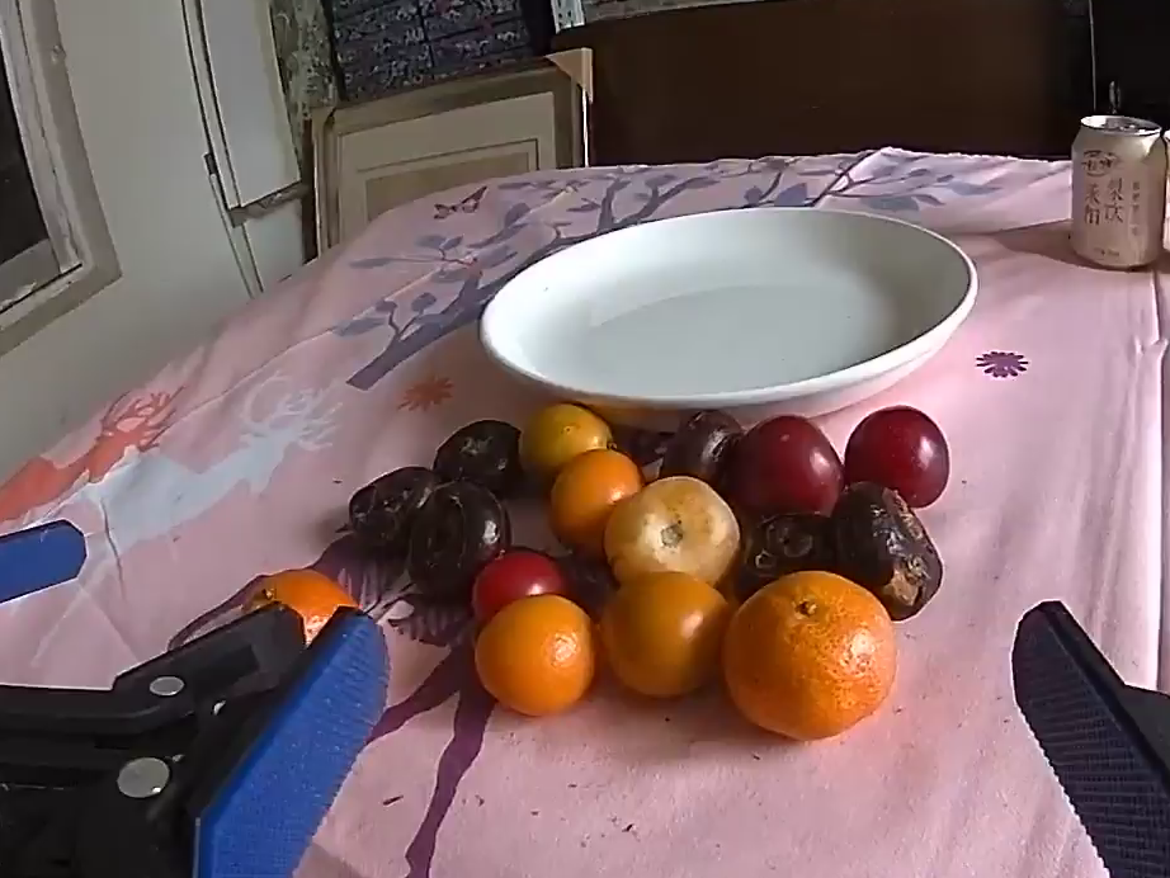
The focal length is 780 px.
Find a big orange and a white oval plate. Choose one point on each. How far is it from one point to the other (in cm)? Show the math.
Big orange: at (666, 624), depth ≈ 21.0 cm
White oval plate: at (758, 315), depth ≈ 42.8 cm
Offset across the image ≈ 11.4 cm
Depth offset = 42.8 - 21.0 = 21.8 cm
Total distance = sqrt(offset across the image^2 + depth offset^2) = sqrt(11.4^2 + 21.8^2) = 24.6 cm
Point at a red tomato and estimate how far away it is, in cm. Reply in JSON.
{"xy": [524, 572], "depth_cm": 24.4}
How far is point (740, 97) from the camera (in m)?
1.264
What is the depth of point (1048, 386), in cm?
33.7
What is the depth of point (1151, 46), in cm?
94.9
